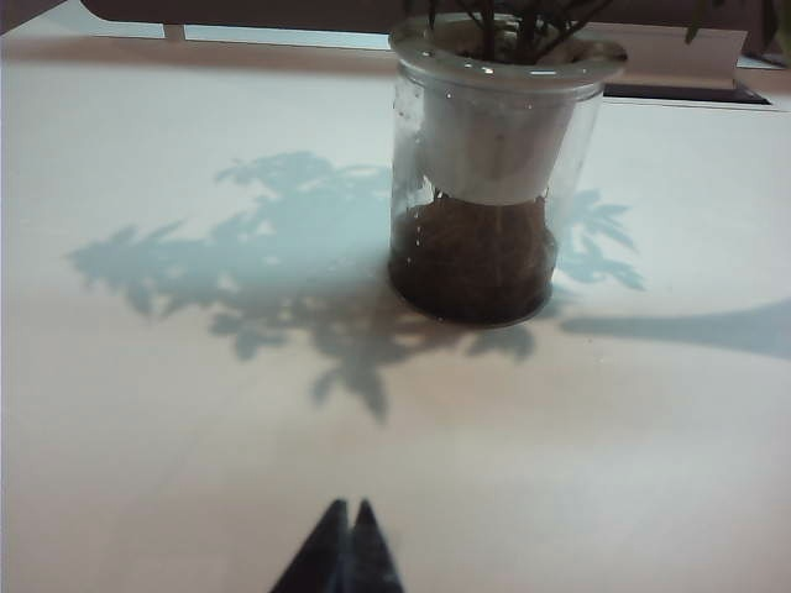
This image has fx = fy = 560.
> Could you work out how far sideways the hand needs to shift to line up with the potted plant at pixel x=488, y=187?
4.9 centimeters right.
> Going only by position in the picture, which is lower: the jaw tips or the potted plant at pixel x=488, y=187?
The jaw tips.
